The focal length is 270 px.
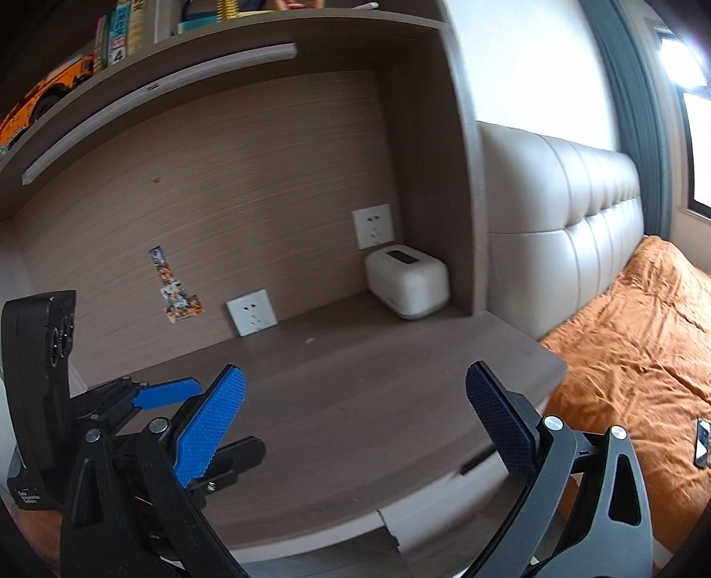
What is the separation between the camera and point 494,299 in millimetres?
649

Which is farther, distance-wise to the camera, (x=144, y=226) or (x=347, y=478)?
(x=144, y=226)

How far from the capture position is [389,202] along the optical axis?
0.57m

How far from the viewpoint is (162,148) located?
359 mm

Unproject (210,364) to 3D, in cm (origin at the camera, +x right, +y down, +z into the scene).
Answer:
(-28.8, 14.3, 47.6)

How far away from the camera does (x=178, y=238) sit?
43.6 cm

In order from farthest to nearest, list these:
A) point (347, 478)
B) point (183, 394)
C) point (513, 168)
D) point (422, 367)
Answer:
point (513, 168)
point (422, 367)
point (347, 478)
point (183, 394)

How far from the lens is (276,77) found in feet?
1.24

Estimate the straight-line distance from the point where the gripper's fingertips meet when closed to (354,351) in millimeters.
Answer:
328

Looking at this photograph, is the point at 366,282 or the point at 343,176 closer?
the point at 343,176

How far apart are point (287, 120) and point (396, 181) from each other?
0.26 meters

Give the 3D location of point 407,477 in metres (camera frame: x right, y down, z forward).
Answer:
(0.056, 0.195, 0.237)

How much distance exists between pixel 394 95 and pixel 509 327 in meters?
0.48

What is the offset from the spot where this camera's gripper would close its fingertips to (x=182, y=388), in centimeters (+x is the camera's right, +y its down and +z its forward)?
(-13.8, 3.9, 4.7)

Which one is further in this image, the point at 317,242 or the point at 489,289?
the point at 489,289

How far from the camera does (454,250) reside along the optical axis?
1.500 ft

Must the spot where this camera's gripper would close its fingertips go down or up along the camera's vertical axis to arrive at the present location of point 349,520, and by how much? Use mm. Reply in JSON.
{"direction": "down", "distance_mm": 190}

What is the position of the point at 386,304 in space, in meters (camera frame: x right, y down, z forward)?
(0.063, 0.023, 0.549)

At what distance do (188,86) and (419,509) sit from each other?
74.5 cm

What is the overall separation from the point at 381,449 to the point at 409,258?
13.57 inches

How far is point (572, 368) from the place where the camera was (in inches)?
21.94

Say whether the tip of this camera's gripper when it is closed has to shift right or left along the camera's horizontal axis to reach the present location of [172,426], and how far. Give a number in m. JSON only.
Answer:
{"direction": "left", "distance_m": 0.059}

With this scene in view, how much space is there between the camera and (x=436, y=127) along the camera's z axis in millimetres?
373

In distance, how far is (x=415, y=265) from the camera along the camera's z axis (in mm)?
476

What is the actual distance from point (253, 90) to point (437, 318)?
55.9 centimetres

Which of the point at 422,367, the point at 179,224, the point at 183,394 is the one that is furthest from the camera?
the point at 179,224

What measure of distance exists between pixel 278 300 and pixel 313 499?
410mm
